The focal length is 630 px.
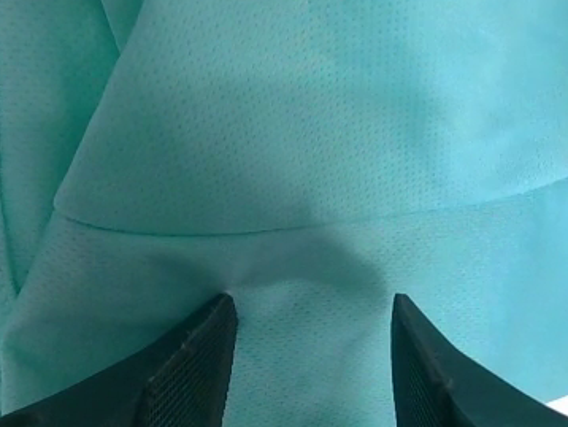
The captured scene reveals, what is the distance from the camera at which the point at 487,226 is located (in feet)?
0.55

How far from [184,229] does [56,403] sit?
0.170ft

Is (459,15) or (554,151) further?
(554,151)

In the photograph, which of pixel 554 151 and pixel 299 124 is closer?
pixel 299 124

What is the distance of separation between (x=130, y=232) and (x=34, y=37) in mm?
40

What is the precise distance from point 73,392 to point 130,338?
0.147 ft

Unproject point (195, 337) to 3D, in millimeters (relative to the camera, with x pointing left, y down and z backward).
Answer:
(16, 23, -115)

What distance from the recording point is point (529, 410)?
0.260ft

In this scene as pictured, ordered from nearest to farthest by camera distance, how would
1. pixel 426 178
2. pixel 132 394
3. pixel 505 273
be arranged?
1. pixel 132 394
2. pixel 426 178
3. pixel 505 273

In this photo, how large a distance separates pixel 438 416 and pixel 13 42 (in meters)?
0.10

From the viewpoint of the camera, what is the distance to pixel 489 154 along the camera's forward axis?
0.517 feet

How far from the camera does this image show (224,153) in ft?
0.42

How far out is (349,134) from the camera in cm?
14.0

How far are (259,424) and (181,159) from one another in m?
0.07

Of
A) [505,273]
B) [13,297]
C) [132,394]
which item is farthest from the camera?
[505,273]

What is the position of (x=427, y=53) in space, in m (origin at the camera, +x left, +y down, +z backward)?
(-0.032, -0.036, -0.139)

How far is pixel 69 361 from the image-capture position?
13.0 centimetres

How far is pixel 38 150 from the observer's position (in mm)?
122

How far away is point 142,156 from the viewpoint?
0.400 ft

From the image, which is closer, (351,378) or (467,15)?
(467,15)

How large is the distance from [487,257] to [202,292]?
0.08 metres

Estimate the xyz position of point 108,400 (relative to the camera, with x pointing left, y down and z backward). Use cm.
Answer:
(2.4, 2.5, -8.5)

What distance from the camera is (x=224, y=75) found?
123mm
